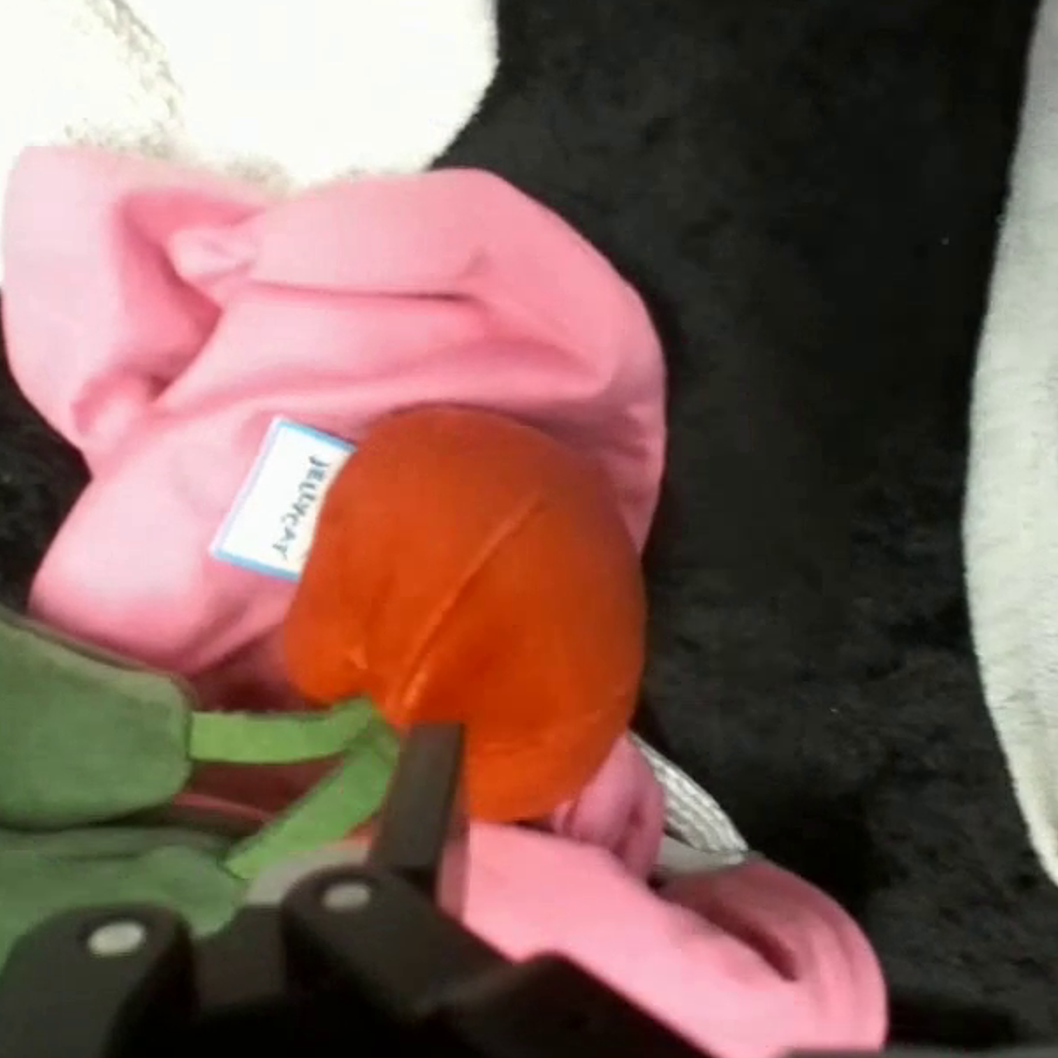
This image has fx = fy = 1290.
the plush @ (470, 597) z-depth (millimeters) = 226
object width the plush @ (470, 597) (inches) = 2.8
